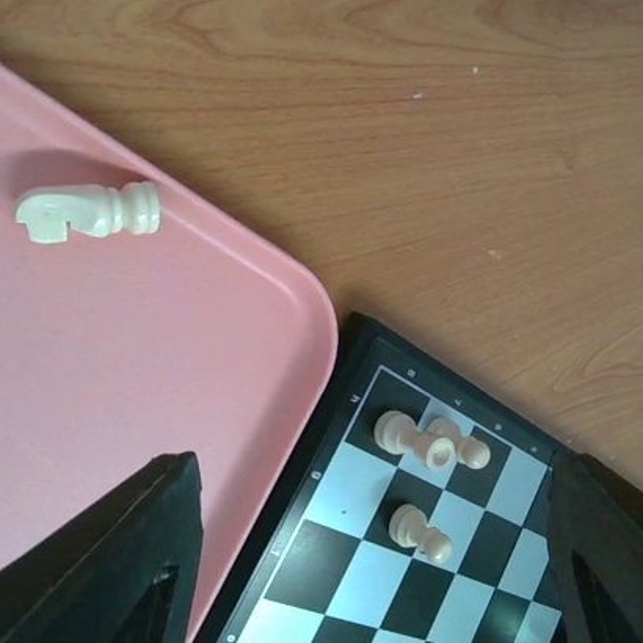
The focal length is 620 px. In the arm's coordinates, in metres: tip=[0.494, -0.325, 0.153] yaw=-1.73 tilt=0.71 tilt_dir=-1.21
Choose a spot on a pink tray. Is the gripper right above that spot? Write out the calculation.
Pink tray: pixel (41, 369)
Where the gripper would land: (138, 340)
Offset right in the picture ≈ -0.030 m
Offset up in the picture ≈ -0.005 m
Picture right, in the arm's axes = (cos(yaw), sin(yaw)) = (cos(-1.73), sin(-1.73)) = (-0.159, -0.987)
Picture up, in the arm's axes = (-sin(yaw), cos(yaw)) = (0.987, -0.159)
Move = offset right × picture right + offset up × picture up = -0.030 × (-0.159, -0.987) + (-0.005) × (0.987, -0.159) = (0.000, 0.030) m
Target = tip + move = (0.494, -0.325) + (0.000, 0.030) = (0.494, -0.295) m
Distance to move = √(0.000² + 0.030²) = 0.030 m
Lined up (within 0.02 m)? 0.030 ≥ 0.02, so no
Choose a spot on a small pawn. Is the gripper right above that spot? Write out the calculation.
Small pawn: pixel (411, 532)
Where the gripper would land: (138, 340)
Offset right in the picture ≈ 0.096 m
Offset up in the picture ≈ -0.087 m
Picture right, in the arm's axes = (cos(yaw), sin(yaw)) = (cos(-1.73), sin(-1.73)) = (-0.159, -0.987)
Picture up, in the arm's axes = (-sin(yaw), cos(yaw)) = (0.987, -0.159)
Move = offset right × picture right + offset up × picture up = 0.096 × (-0.159, -0.987) + (-0.087) × (0.987, -0.159) = (-0.101, -0.081) m
Target = tip + move = (0.494, -0.325) + (-0.101, -0.081) = (0.393, -0.406) m
Distance to move = √((-0.101)² + (-0.081)²) = 0.129 m
Lined up (within 0.02 m)? 0.129 ≥ 0.02, so no
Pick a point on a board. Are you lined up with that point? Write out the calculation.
Board: pixel (320, 573)
Where the gripper would land: (138, 340)
Offset right in the picture ≈ 0.060 m
Offset up in the picture ≈ -0.098 m
Picture right, in the arm's axes = (cos(yaw), sin(yaw)) = (cos(-1.73), sin(-1.73)) = (-0.159, -0.987)
Picture up, in the arm's axes = (-sin(yaw), cos(yaw)) = (0.987, -0.159)
Move = offset right × picture right + offset up × picture up = 0.060 × (-0.159, -0.987) + (-0.098) × (0.987, -0.159) = (-0.106, -0.044) m
Target = tip + move = (0.494, -0.325) + (-0.106, -0.044) = (0.388, -0.369) m
Distance to move = √((-0.106)² + (-0.044)²) = 0.115 m
Lined up (within 0.02 m)? 0.115 ≥ 0.02, so no
